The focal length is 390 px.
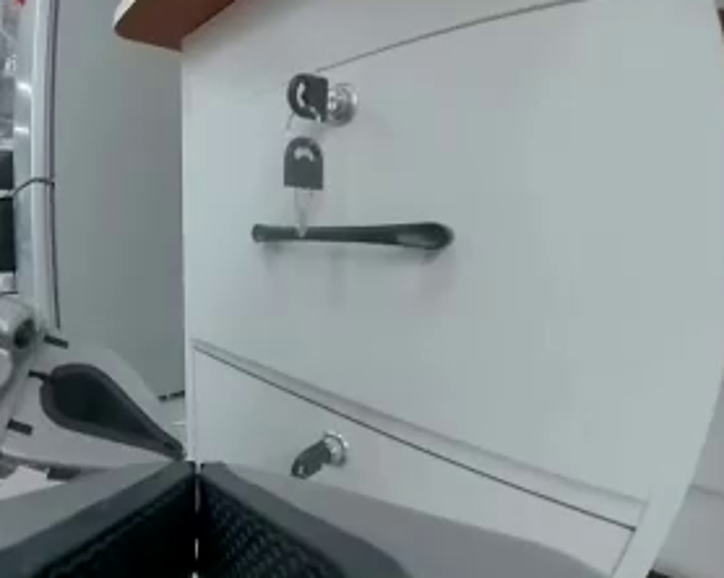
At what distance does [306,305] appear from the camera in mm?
224

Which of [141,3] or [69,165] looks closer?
[141,3]

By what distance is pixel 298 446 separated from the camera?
237 millimetres

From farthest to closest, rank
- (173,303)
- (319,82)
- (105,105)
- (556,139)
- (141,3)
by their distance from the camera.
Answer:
1. (173,303)
2. (105,105)
3. (141,3)
4. (319,82)
5. (556,139)

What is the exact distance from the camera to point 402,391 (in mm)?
194

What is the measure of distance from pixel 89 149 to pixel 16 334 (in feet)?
3.108

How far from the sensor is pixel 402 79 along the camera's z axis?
0.573 ft

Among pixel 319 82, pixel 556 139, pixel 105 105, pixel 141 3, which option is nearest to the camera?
pixel 556 139

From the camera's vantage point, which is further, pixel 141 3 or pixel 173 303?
pixel 173 303

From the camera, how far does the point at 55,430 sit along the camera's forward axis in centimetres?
15.7

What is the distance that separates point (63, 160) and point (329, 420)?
99.8cm

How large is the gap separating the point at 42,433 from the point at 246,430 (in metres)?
0.143

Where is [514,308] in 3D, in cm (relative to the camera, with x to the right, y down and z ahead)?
(6.0, 0.8, 16.3)

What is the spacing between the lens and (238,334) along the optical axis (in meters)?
0.263

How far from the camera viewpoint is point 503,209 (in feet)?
0.525

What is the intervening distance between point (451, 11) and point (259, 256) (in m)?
0.168

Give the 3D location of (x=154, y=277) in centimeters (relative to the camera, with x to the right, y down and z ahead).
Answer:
(-59.9, -3.2, 105.0)

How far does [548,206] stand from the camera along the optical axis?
15.1 centimetres

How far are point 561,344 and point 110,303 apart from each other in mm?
1093

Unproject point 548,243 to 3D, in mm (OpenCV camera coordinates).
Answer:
(70, -16, 153)

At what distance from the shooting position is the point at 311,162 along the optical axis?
0.580 ft

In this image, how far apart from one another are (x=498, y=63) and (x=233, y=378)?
243mm

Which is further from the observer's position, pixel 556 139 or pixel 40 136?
pixel 40 136
